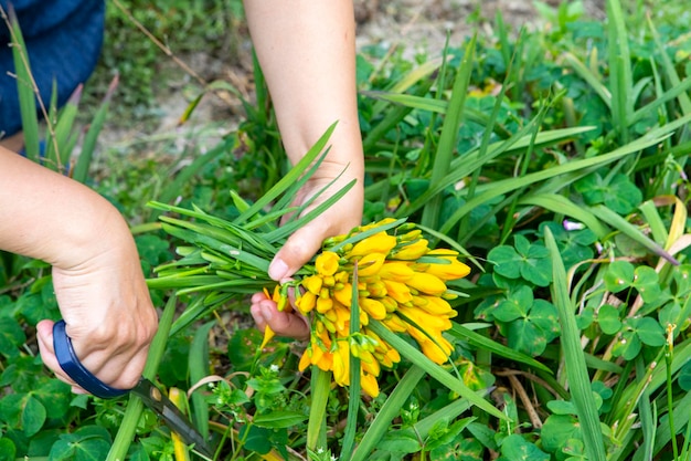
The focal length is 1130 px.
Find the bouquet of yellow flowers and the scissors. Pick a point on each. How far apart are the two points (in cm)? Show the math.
Bouquet of yellow flowers: at (323, 284), depth ≈ 95.6 cm
Scissors: at (138, 390), depth ≈ 100.6 cm
Offset in the image plane ≈ 19.2 cm
Depth offset = 100.6 - 95.6 = 5.0 cm
Straight-line distance = √(offset in the image plane² + depth offset²) = √(19.2² + 5.0²) = 19.8 cm
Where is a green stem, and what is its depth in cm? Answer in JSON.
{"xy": [670, 391], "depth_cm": 99.1}
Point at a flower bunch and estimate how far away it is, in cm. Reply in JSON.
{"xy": [380, 299], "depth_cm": 96.4}
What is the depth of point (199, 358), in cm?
116.4
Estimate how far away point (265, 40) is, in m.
1.179
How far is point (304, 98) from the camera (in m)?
1.138
